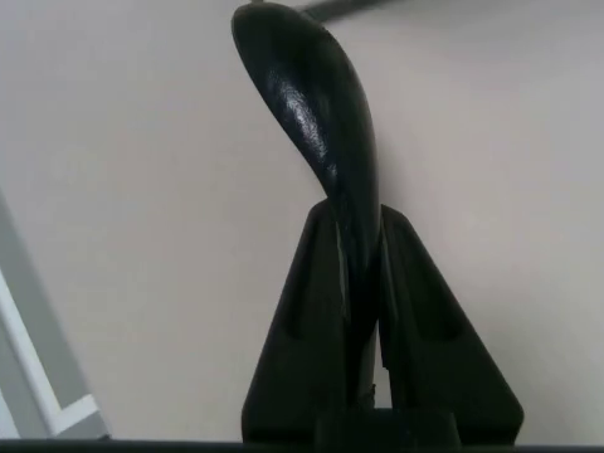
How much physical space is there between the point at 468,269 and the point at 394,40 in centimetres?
12.7

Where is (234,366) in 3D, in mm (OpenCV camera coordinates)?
(-26, 55, 165)

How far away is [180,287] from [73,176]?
2.63 inches

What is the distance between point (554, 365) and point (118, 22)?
261 mm

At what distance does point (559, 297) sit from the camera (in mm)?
187

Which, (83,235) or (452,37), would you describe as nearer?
(83,235)

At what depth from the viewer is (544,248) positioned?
19.4 centimetres

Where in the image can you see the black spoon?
[316,113]

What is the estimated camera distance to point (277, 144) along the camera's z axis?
194 millimetres

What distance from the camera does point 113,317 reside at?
0.544 ft

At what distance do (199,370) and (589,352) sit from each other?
174 mm

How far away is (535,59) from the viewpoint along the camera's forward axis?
0.23 meters

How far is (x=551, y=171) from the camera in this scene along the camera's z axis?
0.677 ft

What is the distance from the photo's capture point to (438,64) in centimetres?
21.8

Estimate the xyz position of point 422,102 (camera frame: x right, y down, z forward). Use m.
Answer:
(0.062, -0.064, 0.210)

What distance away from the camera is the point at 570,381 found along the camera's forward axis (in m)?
0.18

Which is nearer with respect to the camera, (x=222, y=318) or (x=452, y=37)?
(x=222, y=318)
